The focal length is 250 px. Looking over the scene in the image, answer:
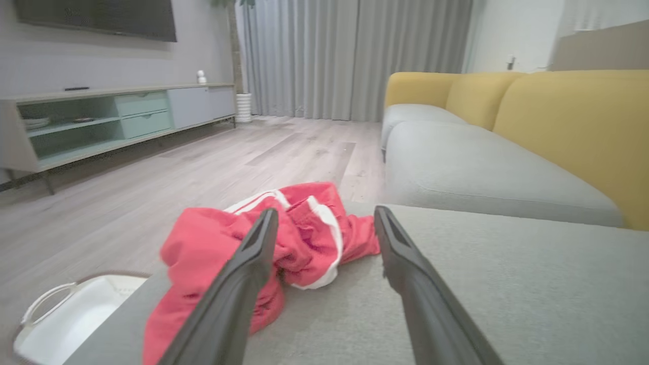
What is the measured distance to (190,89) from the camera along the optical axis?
2.159 meters

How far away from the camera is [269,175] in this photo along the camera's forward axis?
1620 millimetres

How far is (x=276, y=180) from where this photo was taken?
1542 millimetres

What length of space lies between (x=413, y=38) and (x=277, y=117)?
7.096 ft

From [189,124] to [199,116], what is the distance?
0.151m

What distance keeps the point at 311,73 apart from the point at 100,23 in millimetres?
2471

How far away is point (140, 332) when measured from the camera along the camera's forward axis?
242 millimetres

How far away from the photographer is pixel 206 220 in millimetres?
255

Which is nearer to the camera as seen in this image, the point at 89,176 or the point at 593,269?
the point at 593,269

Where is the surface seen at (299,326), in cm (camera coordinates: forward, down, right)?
(24.2, 13.1, -2.4)

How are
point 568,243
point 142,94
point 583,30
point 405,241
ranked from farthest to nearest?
point 142,94 > point 583,30 > point 568,243 > point 405,241

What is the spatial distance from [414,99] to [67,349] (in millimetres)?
2989

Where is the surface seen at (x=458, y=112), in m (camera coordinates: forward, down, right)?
(2.105, -0.700, 1.148)

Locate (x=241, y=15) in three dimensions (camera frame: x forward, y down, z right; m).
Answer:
(3.404, -2.504, -1.166)

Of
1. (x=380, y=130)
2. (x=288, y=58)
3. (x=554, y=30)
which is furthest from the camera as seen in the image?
(x=288, y=58)

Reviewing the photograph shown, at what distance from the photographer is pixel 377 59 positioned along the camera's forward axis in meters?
3.368

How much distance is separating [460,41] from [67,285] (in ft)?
13.461

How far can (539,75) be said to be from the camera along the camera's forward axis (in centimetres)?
115.1

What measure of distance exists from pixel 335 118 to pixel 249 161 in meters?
2.256

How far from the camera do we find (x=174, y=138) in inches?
95.18

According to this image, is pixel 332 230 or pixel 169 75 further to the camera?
pixel 169 75

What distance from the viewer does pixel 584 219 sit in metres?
0.593

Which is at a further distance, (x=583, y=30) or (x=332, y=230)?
(x=583, y=30)
